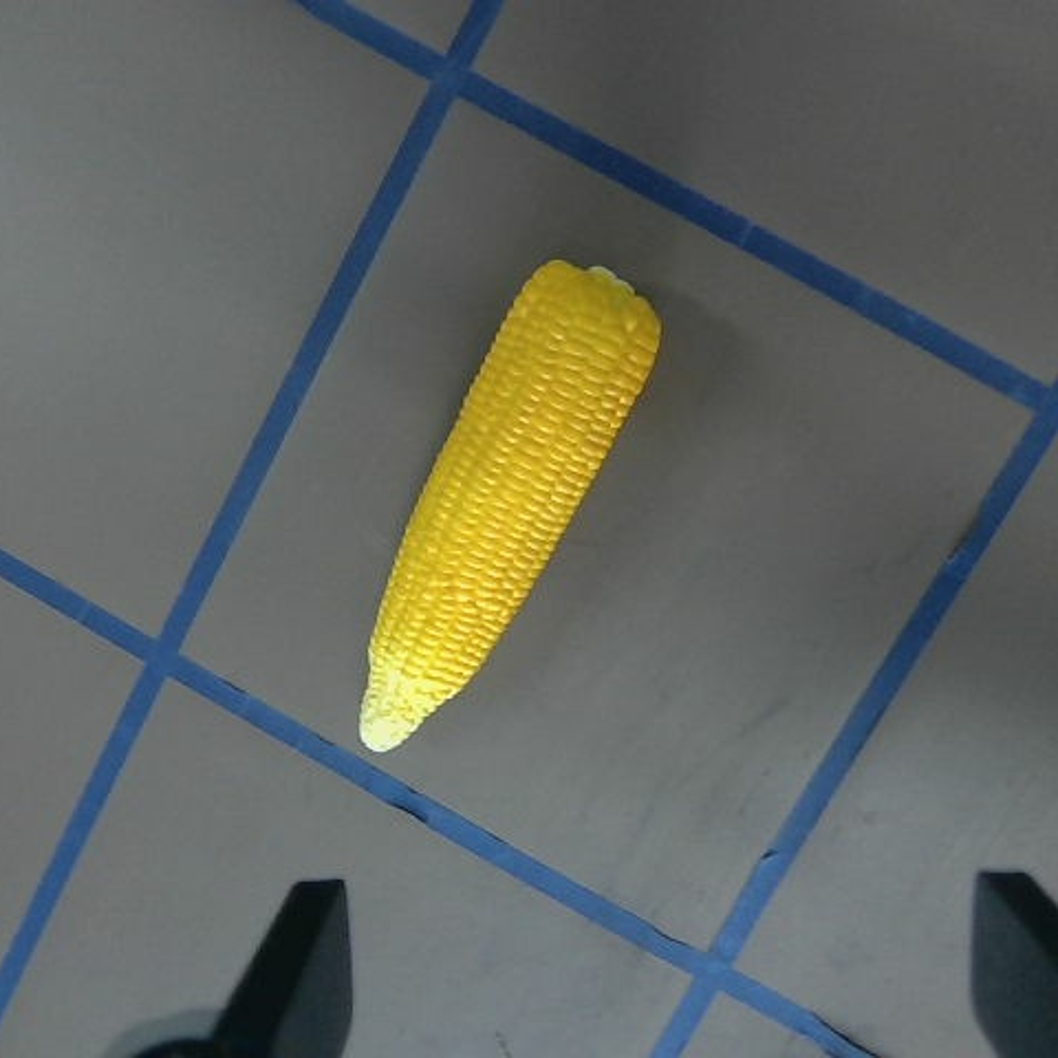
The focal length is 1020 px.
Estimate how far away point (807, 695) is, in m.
0.366
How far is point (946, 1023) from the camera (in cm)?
37.4
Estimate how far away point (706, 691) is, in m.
0.370
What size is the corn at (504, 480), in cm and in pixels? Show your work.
Actual size ≈ 18.1 cm
Edge pixels: (364, 742), (614, 276)
Size in the image = √((614 − 364)² + (742 − 276)²) = 529 px
